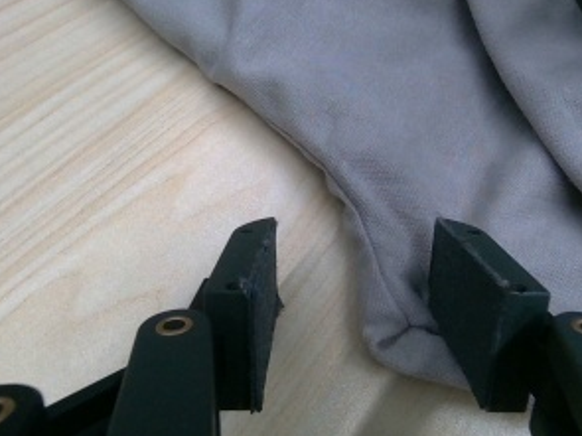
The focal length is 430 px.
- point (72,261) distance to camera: 0.119 metres
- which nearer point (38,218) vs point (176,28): point (38,218)
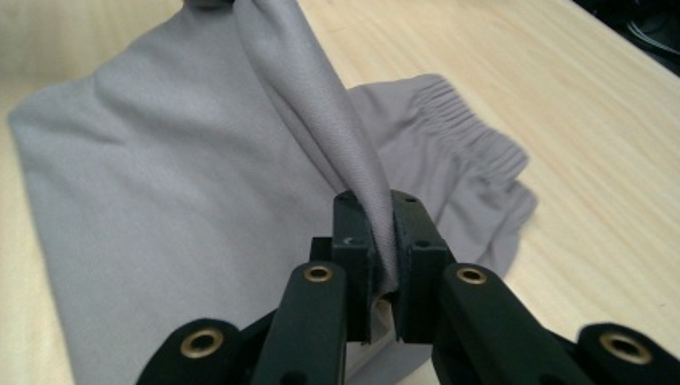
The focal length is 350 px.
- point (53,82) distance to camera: 0.275 metres
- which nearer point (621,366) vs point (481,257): point (621,366)
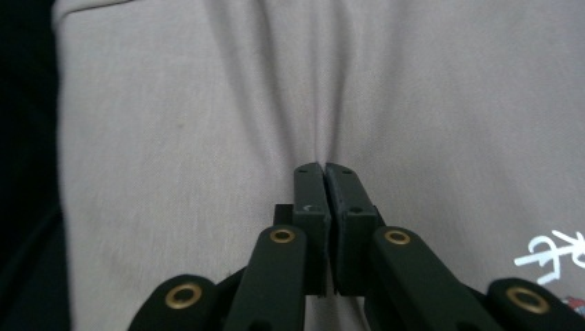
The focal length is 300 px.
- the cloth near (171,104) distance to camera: 0.177 metres
